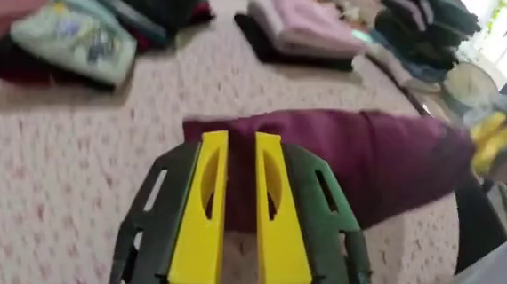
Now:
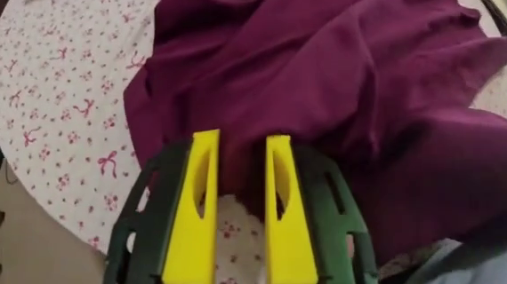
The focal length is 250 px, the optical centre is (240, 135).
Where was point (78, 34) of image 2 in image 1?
[56, 189]
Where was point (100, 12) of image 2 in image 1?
[79, 165]
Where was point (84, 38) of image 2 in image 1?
[64, 198]
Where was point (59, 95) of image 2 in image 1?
[44, 269]
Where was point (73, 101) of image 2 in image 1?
[63, 281]
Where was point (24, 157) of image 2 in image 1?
out of view
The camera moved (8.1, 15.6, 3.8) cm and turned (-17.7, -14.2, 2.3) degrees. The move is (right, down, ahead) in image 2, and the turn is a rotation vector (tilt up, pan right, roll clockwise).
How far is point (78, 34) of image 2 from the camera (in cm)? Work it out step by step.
In image 1: (56, 189)
Lens distortion: too large to triangulate
Depth ≈ 35.5 cm
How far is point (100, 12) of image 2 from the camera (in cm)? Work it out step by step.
In image 1: (79, 165)
Lens distortion: too large to triangulate
Depth ≈ 37.5 cm
